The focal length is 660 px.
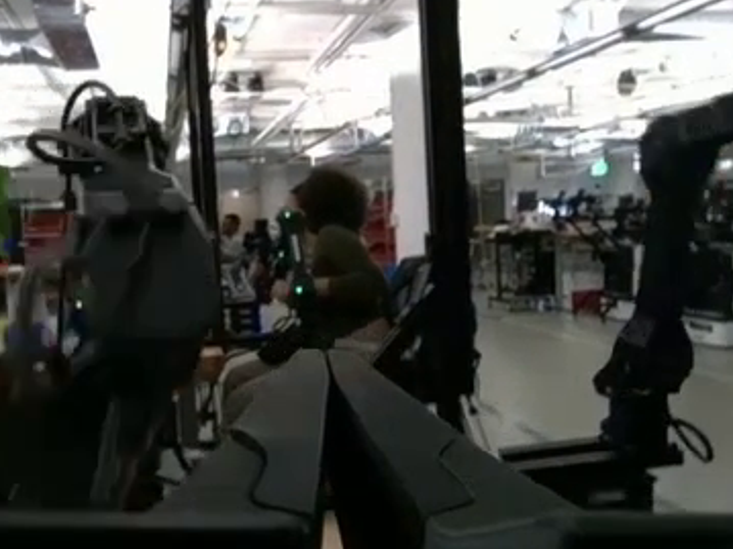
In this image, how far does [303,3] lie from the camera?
14.902 ft

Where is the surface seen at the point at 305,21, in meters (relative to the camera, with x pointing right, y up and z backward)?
(-0.442, 1.798, -4.655)

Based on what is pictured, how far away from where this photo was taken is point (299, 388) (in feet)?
0.29

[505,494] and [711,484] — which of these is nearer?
[505,494]

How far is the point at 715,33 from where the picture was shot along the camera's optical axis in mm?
5150

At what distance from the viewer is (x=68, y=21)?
3.92 m

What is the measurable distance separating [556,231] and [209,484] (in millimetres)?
5649

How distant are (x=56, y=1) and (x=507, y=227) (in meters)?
3.70

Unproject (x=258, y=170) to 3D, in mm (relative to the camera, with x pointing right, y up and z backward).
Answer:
(-840, 801, -5023)

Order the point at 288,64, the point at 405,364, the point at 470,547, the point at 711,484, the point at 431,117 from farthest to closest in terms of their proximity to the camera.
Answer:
1. the point at 288,64
2. the point at 711,484
3. the point at 405,364
4. the point at 431,117
5. the point at 470,547

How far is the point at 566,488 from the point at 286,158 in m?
4.47

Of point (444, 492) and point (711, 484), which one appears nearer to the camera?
point (444, 492)

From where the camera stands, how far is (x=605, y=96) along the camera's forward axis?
17.568 feet

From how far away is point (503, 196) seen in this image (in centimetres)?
549.4

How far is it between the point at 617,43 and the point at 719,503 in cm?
355.6

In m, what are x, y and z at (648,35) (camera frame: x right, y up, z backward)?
(2.012, 1.730, -5.063)

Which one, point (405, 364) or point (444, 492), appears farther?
point (405, 364)

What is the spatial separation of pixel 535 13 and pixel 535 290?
2121 mm

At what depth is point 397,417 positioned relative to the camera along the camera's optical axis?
0.264 ft

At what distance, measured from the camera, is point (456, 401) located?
2.633 ft

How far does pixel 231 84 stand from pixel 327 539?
468.6 centimetres

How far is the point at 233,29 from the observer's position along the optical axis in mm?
4647

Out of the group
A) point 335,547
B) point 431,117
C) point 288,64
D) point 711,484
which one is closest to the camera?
point 335,547
